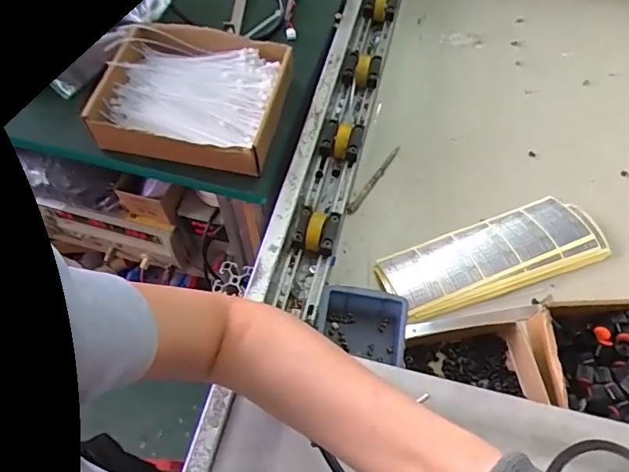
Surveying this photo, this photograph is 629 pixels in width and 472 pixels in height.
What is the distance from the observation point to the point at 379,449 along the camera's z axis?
0.289 metres

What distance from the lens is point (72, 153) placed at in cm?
62.2

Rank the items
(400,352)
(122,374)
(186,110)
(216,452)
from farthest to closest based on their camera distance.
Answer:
(186,110)
(400,352)
(216,452)
(122,374)

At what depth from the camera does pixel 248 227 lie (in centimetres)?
72.5

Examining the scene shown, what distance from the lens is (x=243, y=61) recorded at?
2.098ft

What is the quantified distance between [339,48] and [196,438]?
1.748 feet

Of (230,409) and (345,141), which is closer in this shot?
(230,409)

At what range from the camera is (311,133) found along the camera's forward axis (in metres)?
0.631

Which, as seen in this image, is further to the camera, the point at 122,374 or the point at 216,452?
the point at 216,452

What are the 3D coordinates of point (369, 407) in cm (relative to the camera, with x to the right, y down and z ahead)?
(3.4, 10.5, 30.3)

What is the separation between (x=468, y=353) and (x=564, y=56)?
593 mm

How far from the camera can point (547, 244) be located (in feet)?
2.050

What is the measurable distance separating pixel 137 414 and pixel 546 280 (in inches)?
39.70

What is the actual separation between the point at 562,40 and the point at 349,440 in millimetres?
870

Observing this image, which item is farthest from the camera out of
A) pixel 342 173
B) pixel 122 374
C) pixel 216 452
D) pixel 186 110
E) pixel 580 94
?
pixel 580 94

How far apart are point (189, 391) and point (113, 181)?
624mm

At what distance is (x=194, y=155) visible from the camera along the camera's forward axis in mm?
584

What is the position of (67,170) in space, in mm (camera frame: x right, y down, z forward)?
(-401, -106, 802)

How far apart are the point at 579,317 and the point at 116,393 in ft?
3.544

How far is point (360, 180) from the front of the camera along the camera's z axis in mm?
682

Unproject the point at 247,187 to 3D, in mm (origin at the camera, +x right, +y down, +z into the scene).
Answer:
(-82, -58, 600)

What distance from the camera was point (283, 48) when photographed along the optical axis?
621 millimetres

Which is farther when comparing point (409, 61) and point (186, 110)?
point (409, 61)
